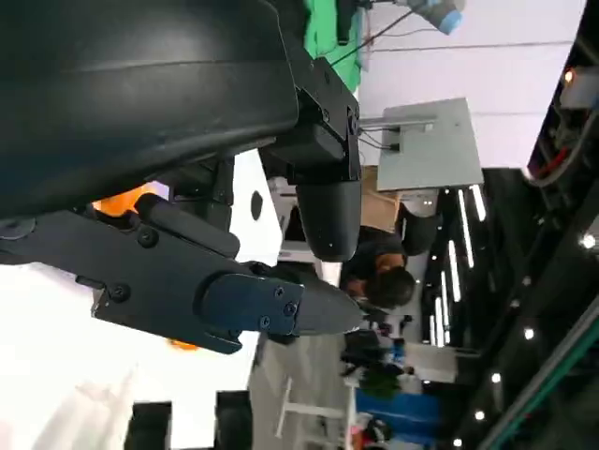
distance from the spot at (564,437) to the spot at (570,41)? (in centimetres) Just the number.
346

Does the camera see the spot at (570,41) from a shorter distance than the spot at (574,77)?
yes

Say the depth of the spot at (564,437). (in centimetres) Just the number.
337

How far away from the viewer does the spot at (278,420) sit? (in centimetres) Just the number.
312

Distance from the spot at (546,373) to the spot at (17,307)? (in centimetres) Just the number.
403

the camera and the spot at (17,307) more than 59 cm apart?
no

